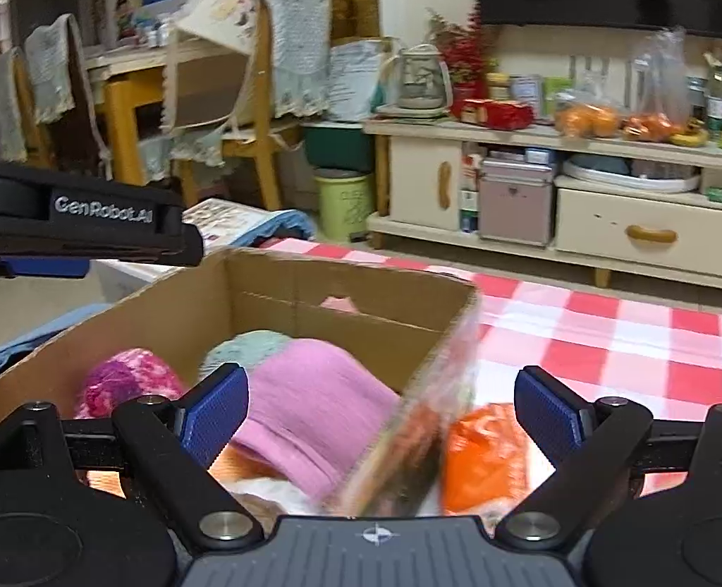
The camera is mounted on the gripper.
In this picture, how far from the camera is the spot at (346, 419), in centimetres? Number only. 25.6
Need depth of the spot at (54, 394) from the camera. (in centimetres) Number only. 27.3
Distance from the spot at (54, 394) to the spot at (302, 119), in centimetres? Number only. 164.3
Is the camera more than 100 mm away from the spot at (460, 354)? Yes
